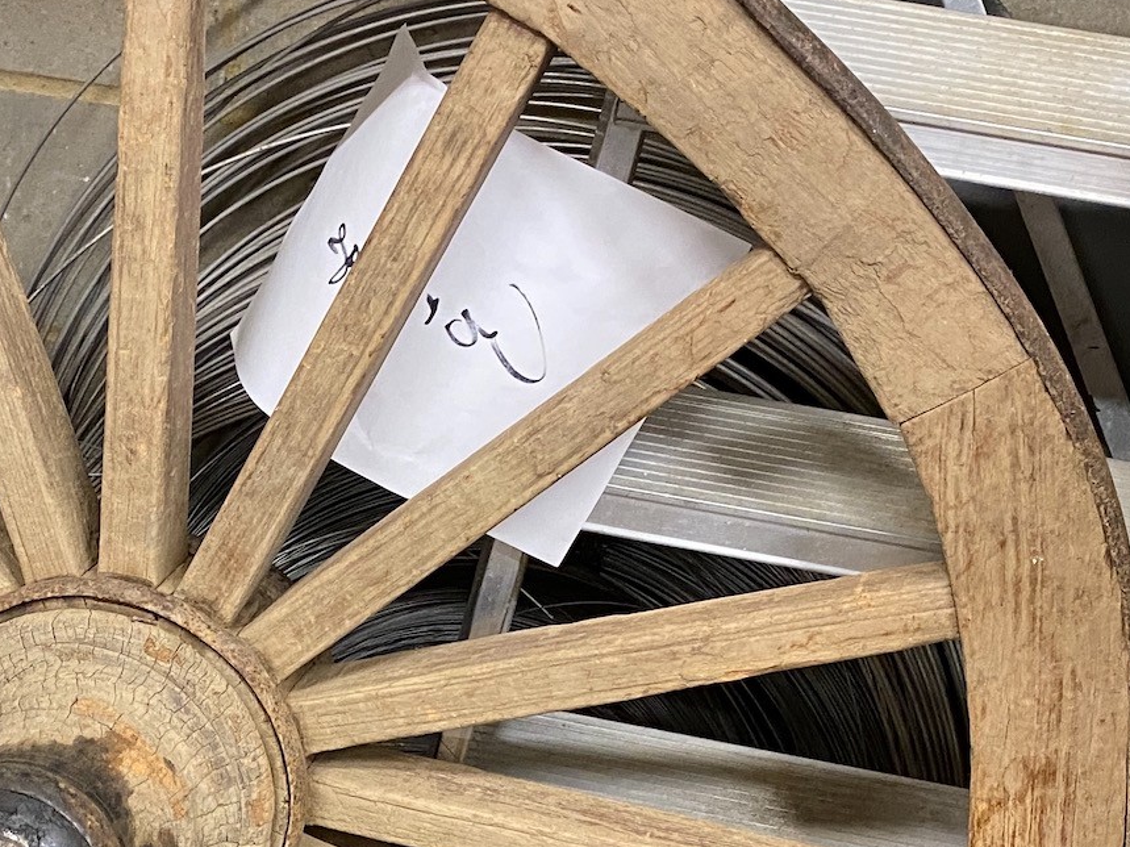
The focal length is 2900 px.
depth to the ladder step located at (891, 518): 4.8 feet
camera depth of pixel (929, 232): 4.3 feet
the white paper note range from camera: 4.8 feet
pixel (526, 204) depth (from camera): 4.8 feet
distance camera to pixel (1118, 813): 4.4 feet
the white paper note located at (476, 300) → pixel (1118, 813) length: 1.3 feet
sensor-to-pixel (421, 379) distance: 4.9 feet
